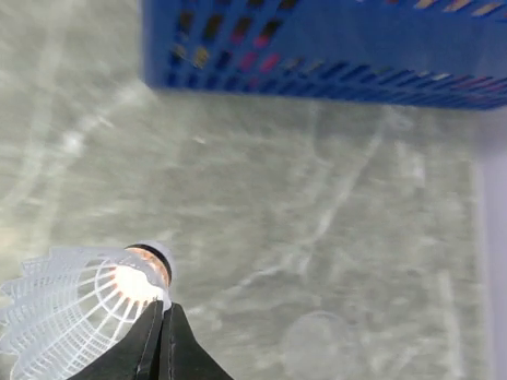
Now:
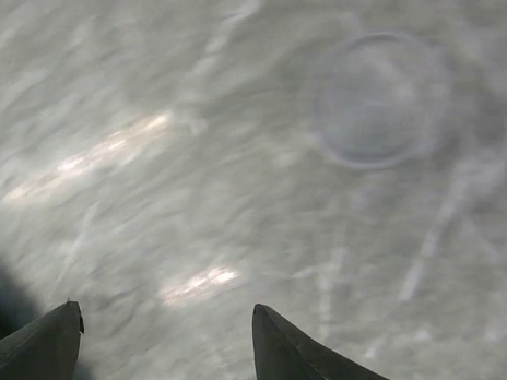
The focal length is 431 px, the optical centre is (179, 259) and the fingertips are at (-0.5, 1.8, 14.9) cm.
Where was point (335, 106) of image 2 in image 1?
[297, 343]
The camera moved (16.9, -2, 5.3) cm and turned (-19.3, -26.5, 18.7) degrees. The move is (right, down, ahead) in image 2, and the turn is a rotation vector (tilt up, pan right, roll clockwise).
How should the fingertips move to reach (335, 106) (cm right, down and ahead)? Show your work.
Match in image 1: (297, 343)
Lens distortion: small
Corrected for the turn = (297, 343) rotated by (19.3, 26.5, -18.7) degrees = (567, 103)
Disparity in x = 567 − 335 = 232 px
Pixels from centre = 567 − 179 = 388 px
Depth = (focal length × move right − pixels from centre × move ahead) / disparity = (431 × 16.9 − 388 × 5.3) / 232 = (7283.9 − 2056.4) / 232 = 5227.5 / 232 = 22.5 cm
Right of the camera = (x − centre x) × depth / focal length = (335 − 179) × 22.5 / 431 = 8.1 cm
Down from the camera = (y − centre y) × depth / focal length = (106 − 259) × 22.5 / 431 = -8.0 cm
Offset = (right, down, depth) − fingertips = (8.1, -8.0, 22.5) − (-0.5, 1.8, 14.9) = (8.6, -9.8, 7.6) cm
Would the fingertips close on that exact spot? no
